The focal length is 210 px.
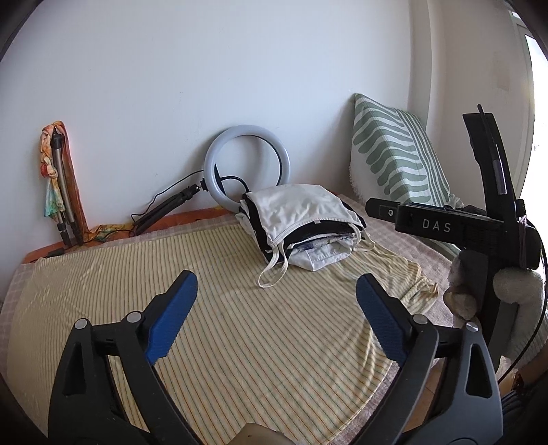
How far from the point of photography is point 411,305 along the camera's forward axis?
1.008 feet

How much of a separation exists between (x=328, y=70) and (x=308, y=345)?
79.2 centimetres

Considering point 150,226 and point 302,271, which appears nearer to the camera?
point 302,271

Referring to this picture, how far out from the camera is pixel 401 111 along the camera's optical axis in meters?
0.868

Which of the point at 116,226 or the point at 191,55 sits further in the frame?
the point at 116,226

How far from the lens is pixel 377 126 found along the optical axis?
2.174ft

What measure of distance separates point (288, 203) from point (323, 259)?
143mm

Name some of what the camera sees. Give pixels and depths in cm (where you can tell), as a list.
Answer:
- yellow striped garment [240, 301]: 32.3 cm
- ring light [247, 164]

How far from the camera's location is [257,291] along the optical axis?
34.6 cm

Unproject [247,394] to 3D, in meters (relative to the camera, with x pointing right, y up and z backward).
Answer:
(-0.034, -0.220, -0.188)

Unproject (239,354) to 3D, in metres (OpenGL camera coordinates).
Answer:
(-0.048, -0.190, -0.239)

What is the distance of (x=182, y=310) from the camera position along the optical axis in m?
0.081

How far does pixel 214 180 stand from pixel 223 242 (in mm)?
177

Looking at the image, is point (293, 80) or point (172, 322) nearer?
point (172, 322)

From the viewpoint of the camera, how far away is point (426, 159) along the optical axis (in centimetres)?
80.9

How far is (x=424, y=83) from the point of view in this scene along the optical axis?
79.5 centimetres

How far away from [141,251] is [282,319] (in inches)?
13.49

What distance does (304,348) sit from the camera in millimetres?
253
